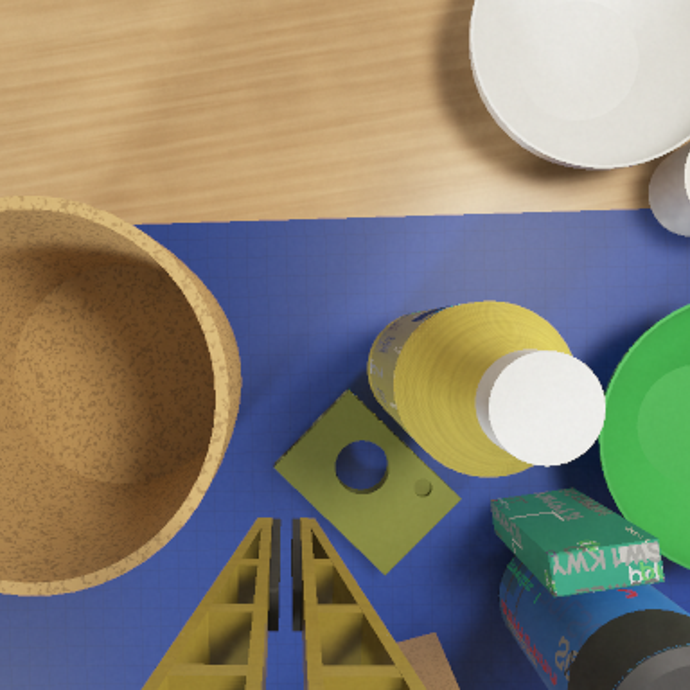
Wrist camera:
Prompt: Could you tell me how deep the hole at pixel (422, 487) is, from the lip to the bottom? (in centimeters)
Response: Approx. 0.4 centimeters

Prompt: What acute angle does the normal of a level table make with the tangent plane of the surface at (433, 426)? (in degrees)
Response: Approx. 27°

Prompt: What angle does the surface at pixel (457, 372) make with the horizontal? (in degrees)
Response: Approx. 63°

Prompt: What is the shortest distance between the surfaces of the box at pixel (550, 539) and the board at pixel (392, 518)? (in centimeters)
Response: Approx. 1.8 centimeters

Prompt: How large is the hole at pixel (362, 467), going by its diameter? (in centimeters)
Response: Approx. 2.8 centimeters

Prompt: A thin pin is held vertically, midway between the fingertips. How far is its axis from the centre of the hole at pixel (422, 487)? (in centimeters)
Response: Approx. 7.1 centimeters

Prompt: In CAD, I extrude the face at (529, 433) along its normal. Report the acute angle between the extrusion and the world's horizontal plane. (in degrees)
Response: Approx. 90°

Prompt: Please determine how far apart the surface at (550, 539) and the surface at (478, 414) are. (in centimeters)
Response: Approx. 12.7 centimeters

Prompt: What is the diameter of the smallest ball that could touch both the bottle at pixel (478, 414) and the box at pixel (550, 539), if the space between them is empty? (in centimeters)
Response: Approx. 4.8 centimeters

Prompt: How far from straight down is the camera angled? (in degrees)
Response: Approx. 4°

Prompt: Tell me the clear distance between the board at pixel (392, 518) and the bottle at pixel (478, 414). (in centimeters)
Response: Approx. 0.6 centimeters

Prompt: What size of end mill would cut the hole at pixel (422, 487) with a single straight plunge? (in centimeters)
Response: Approx. 1.0 centimeters

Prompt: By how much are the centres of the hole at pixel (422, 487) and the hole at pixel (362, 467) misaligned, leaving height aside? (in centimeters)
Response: Approx. 3.3 centimeters

